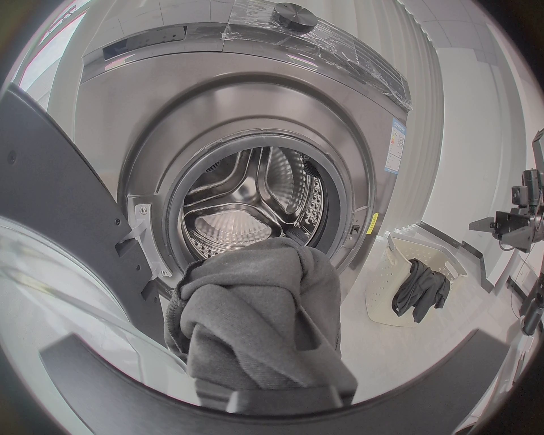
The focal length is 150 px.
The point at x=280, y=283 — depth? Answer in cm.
6.1
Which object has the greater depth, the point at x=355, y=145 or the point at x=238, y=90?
point at x=355, y=145
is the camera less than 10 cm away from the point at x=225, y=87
no
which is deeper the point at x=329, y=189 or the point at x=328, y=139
point at x=329, y=189
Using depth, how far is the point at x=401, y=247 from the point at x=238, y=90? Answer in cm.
83.1
